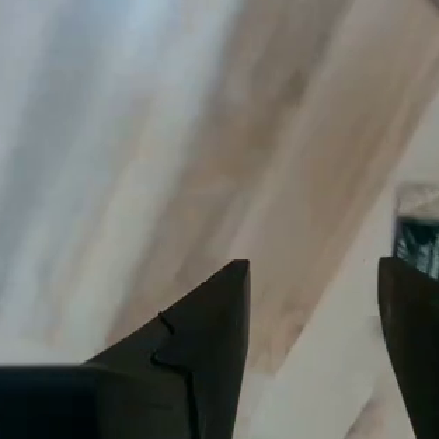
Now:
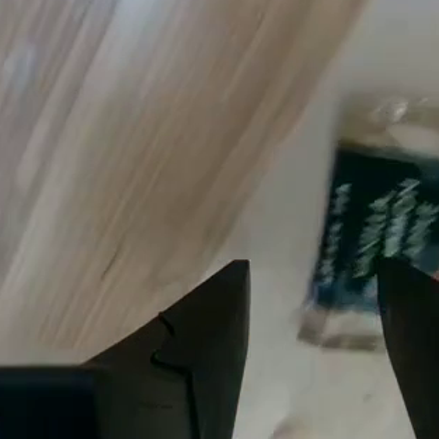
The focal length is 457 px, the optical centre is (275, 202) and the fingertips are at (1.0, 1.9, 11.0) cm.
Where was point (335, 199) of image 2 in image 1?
[398, 248]
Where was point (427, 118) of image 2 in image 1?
out of view
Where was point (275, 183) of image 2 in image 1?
[362, 242]
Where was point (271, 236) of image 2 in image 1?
[361, 276]
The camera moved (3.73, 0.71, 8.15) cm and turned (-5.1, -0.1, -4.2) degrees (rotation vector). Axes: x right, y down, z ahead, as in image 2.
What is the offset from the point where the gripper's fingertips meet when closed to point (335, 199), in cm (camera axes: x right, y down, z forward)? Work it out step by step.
Same point in image 1: (398, 248)
Lens distortion: small
Corrected for the turn = (398, 248) rotated by (5.1, 0.1, 4.2) degrees = (396, 216)
Shift in x = 396 - 335 = 61 px
Pixels from centre = 396 - 275 = 121 px
Depth = (focal length * move right - pixels from centre * move ahead) / shift = (457 * 3.73 - 121 * 8.15) / 61 = (1704.61 - 986.15) / 61 = 718.46 / 61 = 11.8 cm
Right of the camera = (x - centre x) * depth / focal length = (335 - 275) * 11.8 / 457 = 1.5 cm
Down from the camera = (y - centre y) * depth / focal length = (199 - 202) * 11.8 / 457 = -0.1 cm
From the fingertips = (right, down, depth) - fingertips = (1.5, -0.1, 11.8) - (1.0, 1.9, 11.0) = (0.5, -2.0, 0.8) cm
If I closed now, would that point be between the fingertips? maybe
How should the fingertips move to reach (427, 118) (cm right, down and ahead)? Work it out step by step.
Same point in image 1: out of view, so can't triangulate
Depth ≈ 11.2 cm
Right of the camera = (x - centre x) * depth / focal length = (427 - 275) * 11.2 / 457 = 3.7 cm
Down from the camera = (y - centre y) * depth / focal length = (118 - 202) * 11.2 / 457 = -2.1 cm
From the fingertips = (right, down, depth) - fingertips = (3.7, -2.1, 11.2) - (1.0, 1.9, 11.0) = (2.7, -4.0, 0.2) cm
If I closed now, would that point be between the fingertips? no
